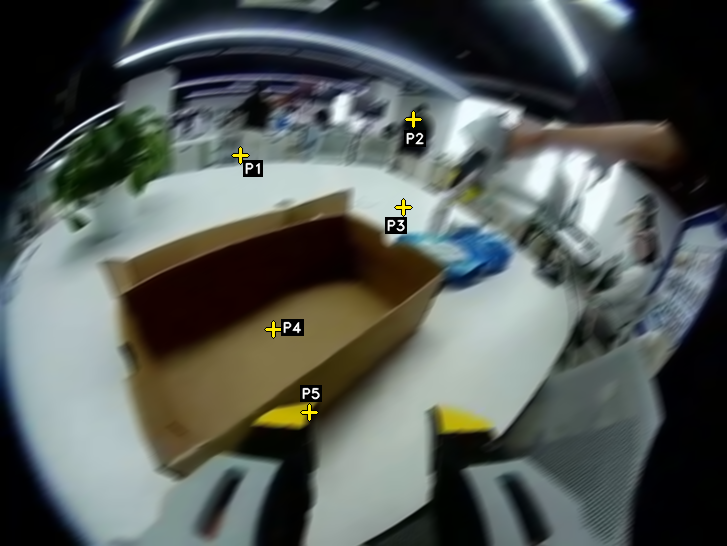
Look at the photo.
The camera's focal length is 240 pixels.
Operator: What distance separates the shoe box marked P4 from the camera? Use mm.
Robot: approximately 242 mm
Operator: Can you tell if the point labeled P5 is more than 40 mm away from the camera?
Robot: yes
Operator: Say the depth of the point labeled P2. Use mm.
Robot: approximately 2554 mm
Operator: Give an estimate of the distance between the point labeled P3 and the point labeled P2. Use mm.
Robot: approximately 2861 mm
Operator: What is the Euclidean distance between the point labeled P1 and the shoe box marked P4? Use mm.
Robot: approximately 2769 mm
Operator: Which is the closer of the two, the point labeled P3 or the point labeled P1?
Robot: the point labeled P3
